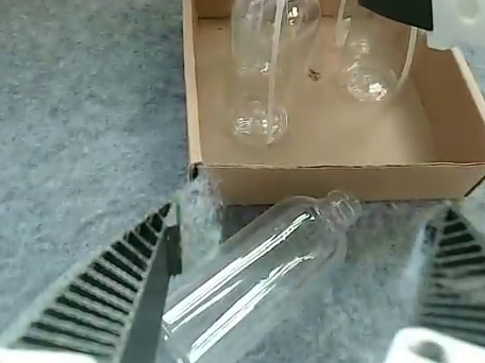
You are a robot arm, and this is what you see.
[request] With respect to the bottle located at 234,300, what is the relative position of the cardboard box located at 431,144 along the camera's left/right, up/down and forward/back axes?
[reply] right: 11.8cm, up: 7.4cm, forward: 5.4cm
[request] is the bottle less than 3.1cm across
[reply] no
